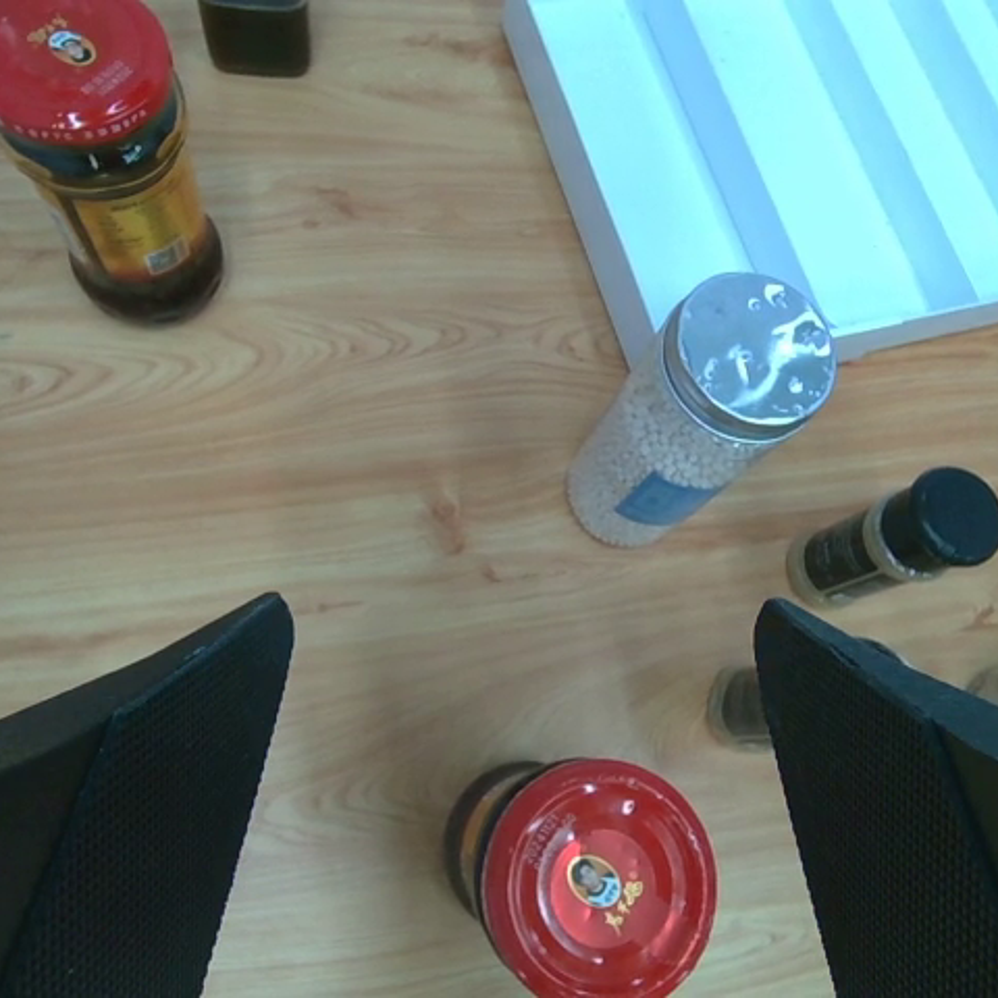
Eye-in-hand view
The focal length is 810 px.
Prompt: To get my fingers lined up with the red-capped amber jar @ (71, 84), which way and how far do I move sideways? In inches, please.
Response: Should be 5.8 in to the left.

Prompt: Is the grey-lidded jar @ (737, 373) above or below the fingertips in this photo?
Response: The grey-lidded jar @ (737, 373) appears above the fingertips in the photo.

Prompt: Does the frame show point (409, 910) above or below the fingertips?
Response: Point (409, 910) appears below the fingertips in the frame.

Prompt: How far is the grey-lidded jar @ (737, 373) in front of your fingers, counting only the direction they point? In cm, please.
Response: Estimated 12.0 cm.

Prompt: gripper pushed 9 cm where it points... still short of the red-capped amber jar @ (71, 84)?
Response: yes

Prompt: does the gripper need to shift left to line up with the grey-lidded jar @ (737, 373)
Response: no

